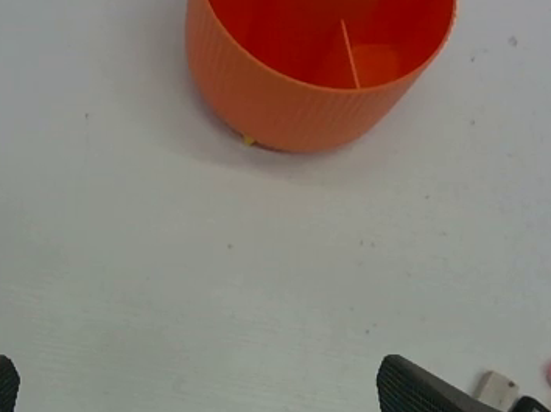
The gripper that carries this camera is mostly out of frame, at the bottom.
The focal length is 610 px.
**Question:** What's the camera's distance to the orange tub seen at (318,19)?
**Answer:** 316 millimetres

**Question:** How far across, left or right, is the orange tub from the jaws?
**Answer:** Right: 60 millimetres

